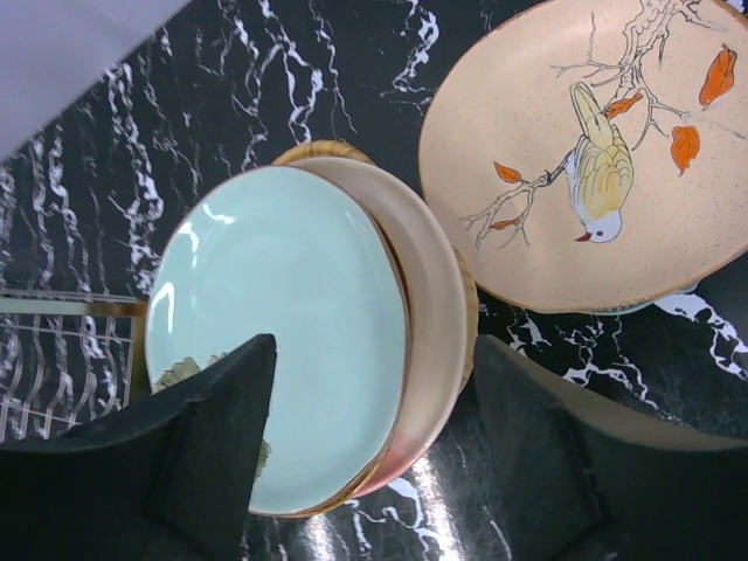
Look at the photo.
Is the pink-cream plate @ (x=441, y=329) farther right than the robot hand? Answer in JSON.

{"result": true}

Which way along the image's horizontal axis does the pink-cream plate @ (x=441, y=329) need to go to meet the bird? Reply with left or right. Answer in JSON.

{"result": "right"}

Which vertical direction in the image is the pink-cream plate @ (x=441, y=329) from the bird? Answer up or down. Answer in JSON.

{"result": "down"}

